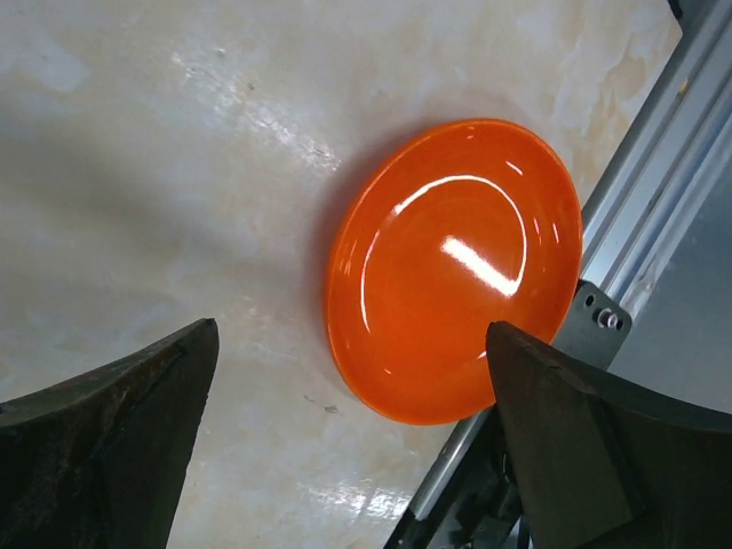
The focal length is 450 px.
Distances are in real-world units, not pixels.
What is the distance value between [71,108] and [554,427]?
6.65 inches

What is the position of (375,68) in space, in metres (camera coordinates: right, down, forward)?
(0.004, -0.087, 0.184)

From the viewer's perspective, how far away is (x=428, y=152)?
18.9 cm

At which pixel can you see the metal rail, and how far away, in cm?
(652,195), 28.6 cm

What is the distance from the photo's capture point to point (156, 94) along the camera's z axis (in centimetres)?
15.2

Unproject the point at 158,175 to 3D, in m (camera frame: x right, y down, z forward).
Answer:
(-0.074, -0.037, 0.159)

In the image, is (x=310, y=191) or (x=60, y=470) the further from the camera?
(x=310, y=191)

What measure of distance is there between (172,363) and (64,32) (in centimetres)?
10.9

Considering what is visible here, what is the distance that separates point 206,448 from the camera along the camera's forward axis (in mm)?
195

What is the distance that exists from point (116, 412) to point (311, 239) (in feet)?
0.378

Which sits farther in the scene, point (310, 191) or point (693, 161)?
point (693, 161)

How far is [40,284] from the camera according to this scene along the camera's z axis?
15.2cm

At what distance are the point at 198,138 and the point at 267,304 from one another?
0.232 feet

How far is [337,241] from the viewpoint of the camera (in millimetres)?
183

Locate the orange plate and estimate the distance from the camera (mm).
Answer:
(458,269), 225 mm

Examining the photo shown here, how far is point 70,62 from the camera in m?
0.140

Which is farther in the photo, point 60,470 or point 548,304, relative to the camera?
point 548,304

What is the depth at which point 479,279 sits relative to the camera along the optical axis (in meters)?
0.234

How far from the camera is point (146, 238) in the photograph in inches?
6.41
